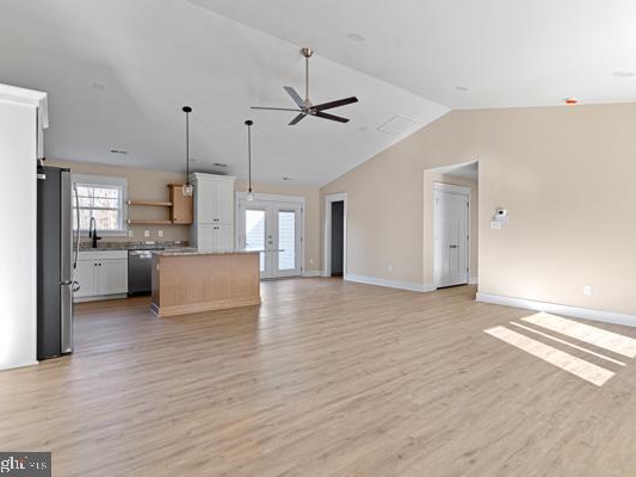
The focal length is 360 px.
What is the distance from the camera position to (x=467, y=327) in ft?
14.6

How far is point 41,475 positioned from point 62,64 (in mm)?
4561

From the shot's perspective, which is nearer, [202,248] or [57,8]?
[57,8]

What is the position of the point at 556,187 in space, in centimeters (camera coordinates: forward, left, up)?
(513, -355, 75)

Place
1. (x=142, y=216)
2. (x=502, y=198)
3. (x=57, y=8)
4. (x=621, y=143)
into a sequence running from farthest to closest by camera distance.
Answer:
1. (x=142, y=216)
2. (x=502, y=198)
3. (x=621, y=143)
4. (x=57, y=8)

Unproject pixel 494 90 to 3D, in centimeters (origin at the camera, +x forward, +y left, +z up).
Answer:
(475, -242, 203)

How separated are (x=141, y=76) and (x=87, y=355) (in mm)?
3575

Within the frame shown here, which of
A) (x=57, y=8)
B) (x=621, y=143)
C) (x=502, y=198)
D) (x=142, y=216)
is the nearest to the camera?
(x=57, y=8)

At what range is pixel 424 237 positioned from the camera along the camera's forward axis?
23.5ft

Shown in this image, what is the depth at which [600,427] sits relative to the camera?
7.01 ft

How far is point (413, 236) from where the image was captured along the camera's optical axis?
7.40m

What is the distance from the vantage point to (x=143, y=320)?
4991 millimetres

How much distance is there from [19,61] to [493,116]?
6.64 meters

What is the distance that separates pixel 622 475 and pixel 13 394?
3891mm

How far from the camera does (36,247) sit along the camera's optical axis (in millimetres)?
3379

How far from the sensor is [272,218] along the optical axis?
30.2 ft

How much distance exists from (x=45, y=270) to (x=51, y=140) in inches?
143

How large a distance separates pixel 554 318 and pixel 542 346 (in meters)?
1.50

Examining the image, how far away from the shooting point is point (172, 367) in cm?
321

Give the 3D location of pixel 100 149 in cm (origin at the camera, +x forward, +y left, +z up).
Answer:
(651, 386, 159)

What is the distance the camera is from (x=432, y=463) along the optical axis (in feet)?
6.00

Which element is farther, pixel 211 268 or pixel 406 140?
pixel 406 140

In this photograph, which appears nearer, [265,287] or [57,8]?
[57,8]
